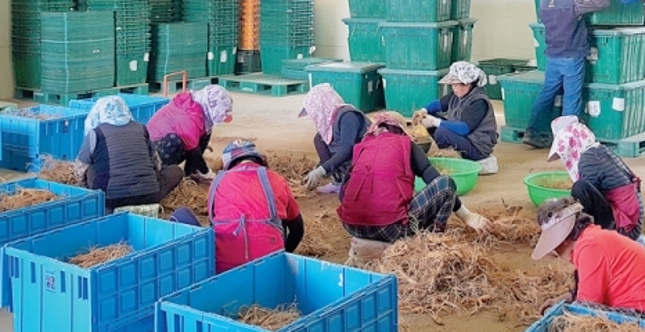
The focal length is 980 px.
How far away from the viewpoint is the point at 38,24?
500 inches

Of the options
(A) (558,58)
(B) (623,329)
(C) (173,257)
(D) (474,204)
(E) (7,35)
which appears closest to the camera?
(B) (623,329)

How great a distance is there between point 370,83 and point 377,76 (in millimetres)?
186

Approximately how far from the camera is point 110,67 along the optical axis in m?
12.8

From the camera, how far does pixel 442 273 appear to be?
5.25m

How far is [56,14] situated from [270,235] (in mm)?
7964

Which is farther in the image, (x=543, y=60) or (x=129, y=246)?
(x=543, y=60)

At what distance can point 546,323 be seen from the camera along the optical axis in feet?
12.6

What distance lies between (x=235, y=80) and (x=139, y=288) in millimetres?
9863

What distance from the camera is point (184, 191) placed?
24.5ft

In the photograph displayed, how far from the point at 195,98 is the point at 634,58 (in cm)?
432

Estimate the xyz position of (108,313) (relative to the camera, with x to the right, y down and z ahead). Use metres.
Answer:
(-0.92, 0.64, 4.25)

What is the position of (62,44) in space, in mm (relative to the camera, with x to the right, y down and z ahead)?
(-3208, -1498, 12124)

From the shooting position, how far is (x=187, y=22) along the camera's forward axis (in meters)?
14.1

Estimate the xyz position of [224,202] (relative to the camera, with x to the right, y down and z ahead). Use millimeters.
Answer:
(-499, 187, 5005)

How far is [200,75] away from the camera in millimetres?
14186

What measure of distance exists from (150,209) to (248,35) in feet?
29.7

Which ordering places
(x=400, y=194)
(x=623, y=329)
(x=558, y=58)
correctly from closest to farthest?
(x=623, y=329)
(x=400, y=194)
(x=558, y=58)

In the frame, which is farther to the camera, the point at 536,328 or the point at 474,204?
the point at 474,204

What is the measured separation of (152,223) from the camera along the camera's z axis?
16.1 feet

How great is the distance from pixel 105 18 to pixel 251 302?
9.10 m

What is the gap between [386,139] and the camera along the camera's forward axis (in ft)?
18.6

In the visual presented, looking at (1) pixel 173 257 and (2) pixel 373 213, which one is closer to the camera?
(1) pixel 173 257
